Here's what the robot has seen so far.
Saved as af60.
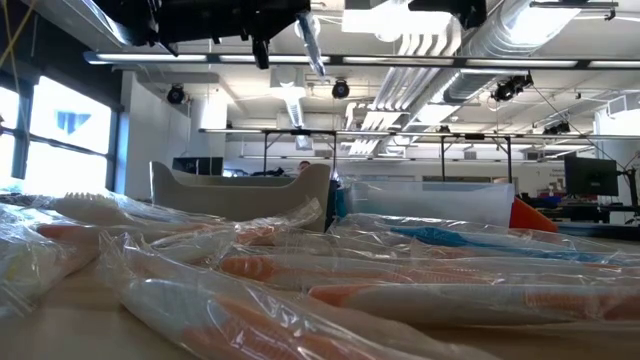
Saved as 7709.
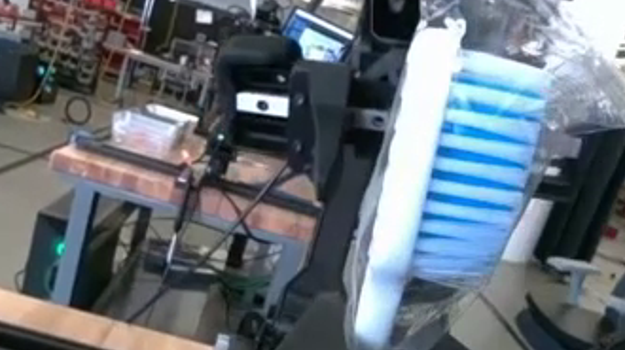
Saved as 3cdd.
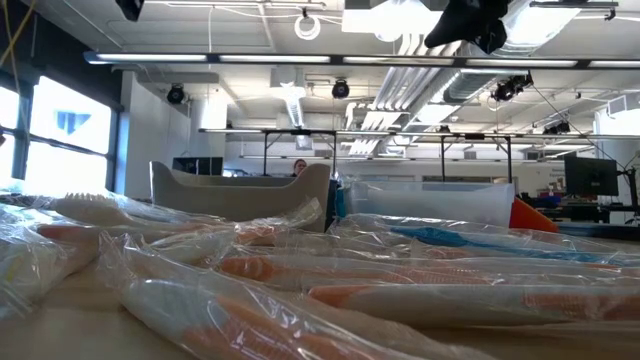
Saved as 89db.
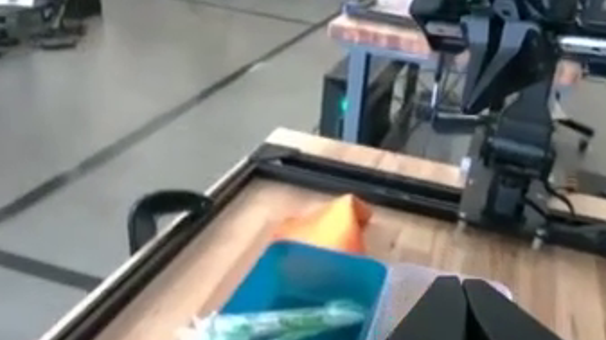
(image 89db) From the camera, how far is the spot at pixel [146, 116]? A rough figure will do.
3.2 meters
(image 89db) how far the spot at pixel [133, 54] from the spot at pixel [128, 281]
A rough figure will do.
3.6 meters
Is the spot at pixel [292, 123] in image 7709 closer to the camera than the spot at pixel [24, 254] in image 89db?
yes
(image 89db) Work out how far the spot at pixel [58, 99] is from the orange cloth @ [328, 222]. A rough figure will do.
3.0 meters
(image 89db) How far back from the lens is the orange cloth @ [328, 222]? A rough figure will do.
0.7 meters
